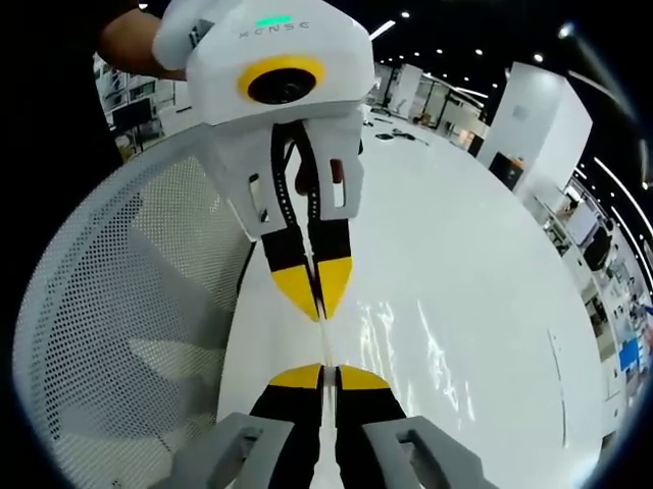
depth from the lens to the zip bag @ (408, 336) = 23.1 cm.
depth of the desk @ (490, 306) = 28.8 cm.
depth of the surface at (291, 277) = 15.6 cm.
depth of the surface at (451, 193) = 55.1 cm.
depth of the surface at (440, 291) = 28.6 cm.
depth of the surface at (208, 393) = 16.1 cm.
